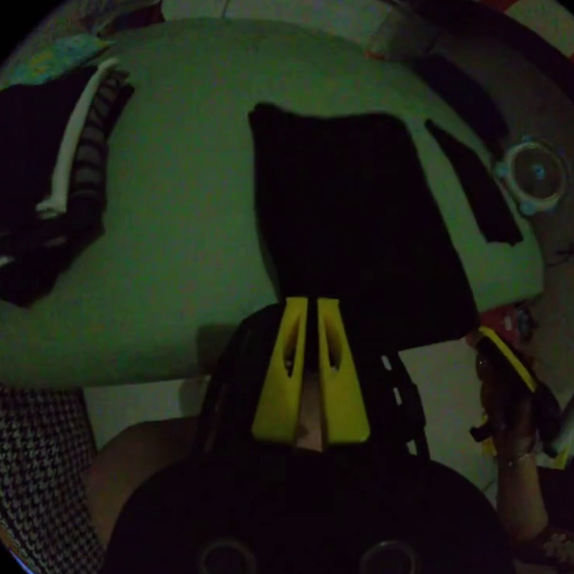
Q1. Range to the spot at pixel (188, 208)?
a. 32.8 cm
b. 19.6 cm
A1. a

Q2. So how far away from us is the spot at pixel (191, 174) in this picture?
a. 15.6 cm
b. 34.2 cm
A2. b

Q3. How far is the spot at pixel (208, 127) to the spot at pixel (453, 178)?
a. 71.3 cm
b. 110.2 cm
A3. a

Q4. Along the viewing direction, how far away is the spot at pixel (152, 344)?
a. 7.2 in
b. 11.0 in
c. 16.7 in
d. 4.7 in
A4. b

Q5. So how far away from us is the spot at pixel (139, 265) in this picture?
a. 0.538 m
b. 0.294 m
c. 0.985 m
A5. b

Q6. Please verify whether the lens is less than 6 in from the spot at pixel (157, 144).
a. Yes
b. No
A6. b

